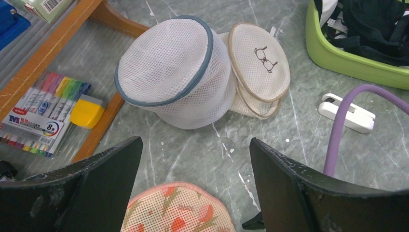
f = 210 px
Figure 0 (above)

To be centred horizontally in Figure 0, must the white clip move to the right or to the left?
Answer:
left
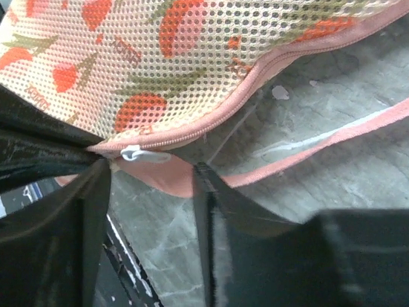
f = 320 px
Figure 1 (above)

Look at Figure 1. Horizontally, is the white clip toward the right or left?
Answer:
left
